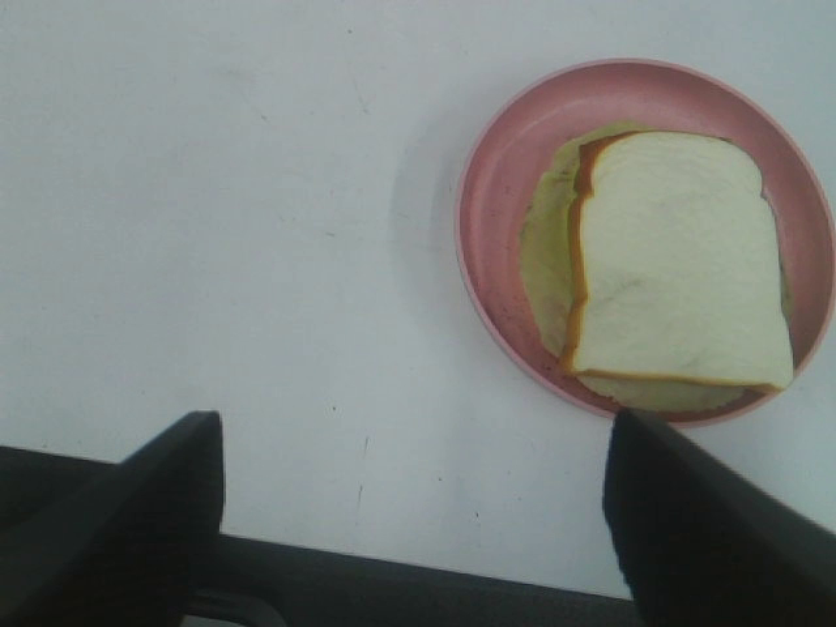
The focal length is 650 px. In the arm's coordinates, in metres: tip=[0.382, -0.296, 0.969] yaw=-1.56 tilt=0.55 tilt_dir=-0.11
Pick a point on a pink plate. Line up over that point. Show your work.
Pink plate: at (579, 98)
Going straight down, the gripper lands at: (376, 426)
Offset right in the image ≈ 0.116 m
Offset up in the image ≈ 0.188 m
Image right, in the arm's axes = (cos(yaw), sin(yaw)) = (cos(-1.56), sin(-1.56)) = (0.011, -1.000)
Image up, in the arm's axes = (-sin(yaw), cos(yaw)) = (1.000, 0.011)
Move = offset right × image right + offset up × image up = 0.116 × (0.011, -1.000) + 0.188 × (1.000, 0.011) = (0.189, -0.114) m
New position = tip + move = (0.382, -0.296) + (0.189, -0.114) = (0.571, -0.410) m
Length of the move = √(0.189² + (-0.114)²) = 0.221 m
Lined up already (within 0.02 m)? 0.221 ≥ 0.02, so no
